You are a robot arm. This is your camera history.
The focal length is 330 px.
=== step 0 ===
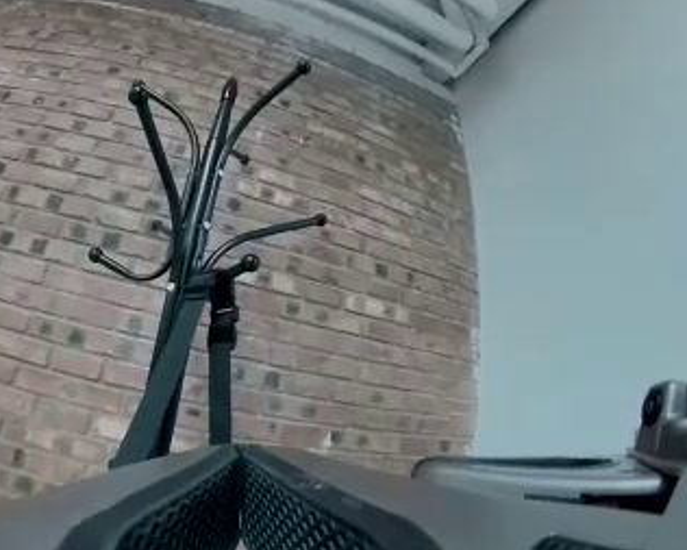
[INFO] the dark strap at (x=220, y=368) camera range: 34.8 cm
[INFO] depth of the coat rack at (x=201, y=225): 43.2 cm
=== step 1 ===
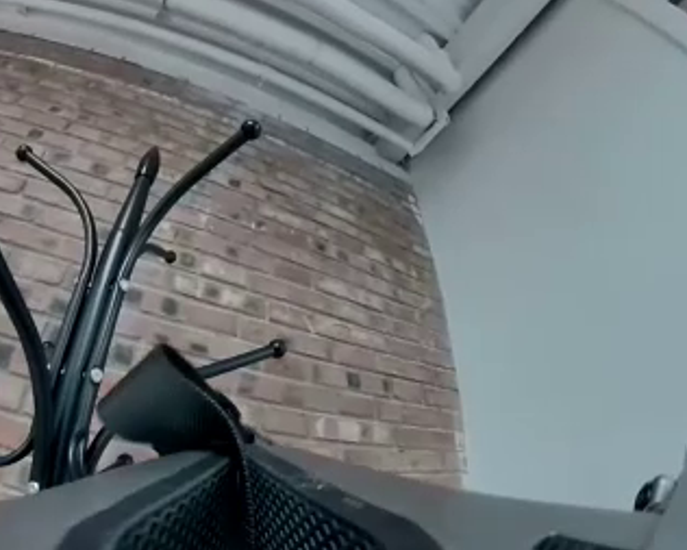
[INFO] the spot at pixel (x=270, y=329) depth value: 69.6 cm
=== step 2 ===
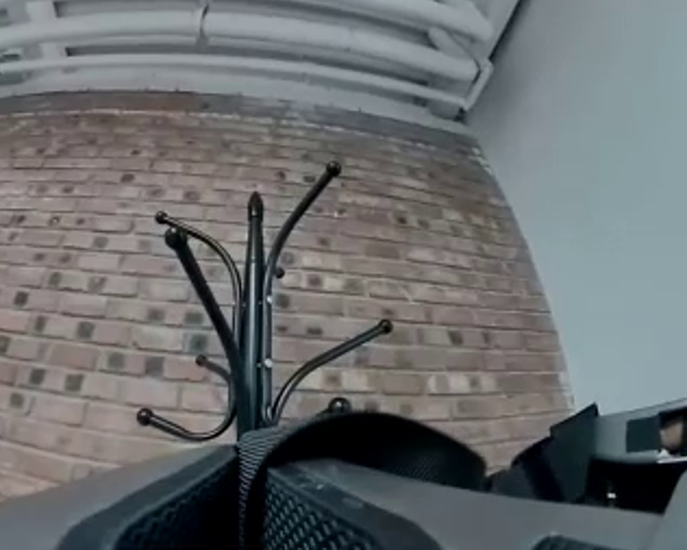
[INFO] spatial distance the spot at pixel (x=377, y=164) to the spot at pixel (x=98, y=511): 118.6 cm
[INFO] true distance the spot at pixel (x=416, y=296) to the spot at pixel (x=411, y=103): 104.6 cm
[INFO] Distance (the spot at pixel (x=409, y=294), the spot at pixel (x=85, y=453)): 82.6 cm
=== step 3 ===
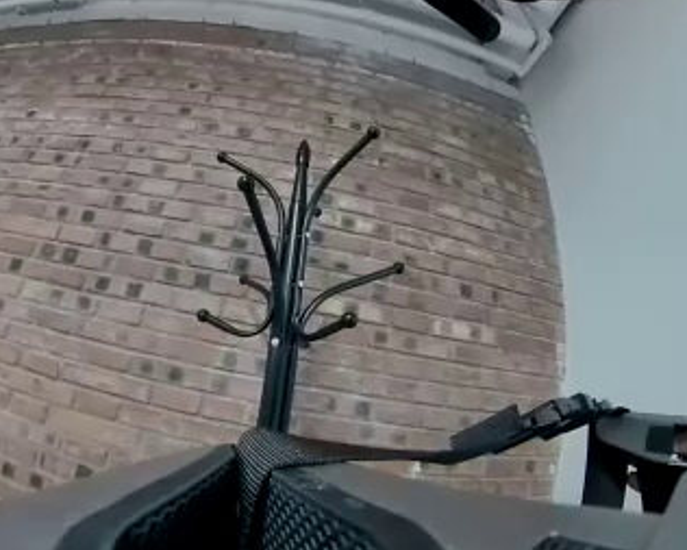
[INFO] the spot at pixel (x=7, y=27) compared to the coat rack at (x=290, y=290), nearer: the coat rack at (x=290, y=290)
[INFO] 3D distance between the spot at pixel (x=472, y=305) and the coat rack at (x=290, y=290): 65.4 cm
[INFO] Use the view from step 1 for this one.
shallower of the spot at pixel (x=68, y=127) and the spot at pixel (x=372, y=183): the spot at pixel (x=68, y=127)
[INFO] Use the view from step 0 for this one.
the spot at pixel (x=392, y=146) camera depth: 117.6 cm
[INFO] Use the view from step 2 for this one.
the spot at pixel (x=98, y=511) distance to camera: 5.1 cm
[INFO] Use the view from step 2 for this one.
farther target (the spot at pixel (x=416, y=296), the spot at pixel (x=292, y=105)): the spot at pixel (x=292, y=105)
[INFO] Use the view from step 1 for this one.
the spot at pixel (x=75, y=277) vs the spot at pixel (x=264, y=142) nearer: the spot at pixel (x=75, y=277)
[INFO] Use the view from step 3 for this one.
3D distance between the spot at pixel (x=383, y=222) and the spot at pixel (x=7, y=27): 185.9 cm
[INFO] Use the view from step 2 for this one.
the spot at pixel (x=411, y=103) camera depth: 149.1 cm
